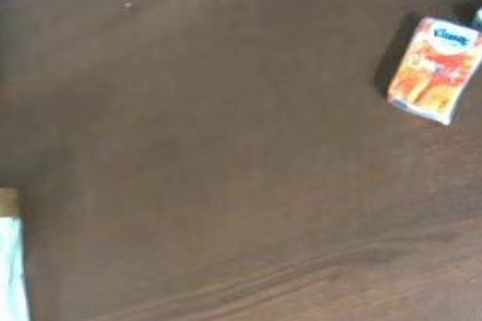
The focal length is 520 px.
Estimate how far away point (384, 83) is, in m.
0.440
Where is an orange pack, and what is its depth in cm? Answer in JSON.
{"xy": [446, 54], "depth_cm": 40.2}
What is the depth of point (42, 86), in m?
0.541
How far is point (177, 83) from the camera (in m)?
0.497
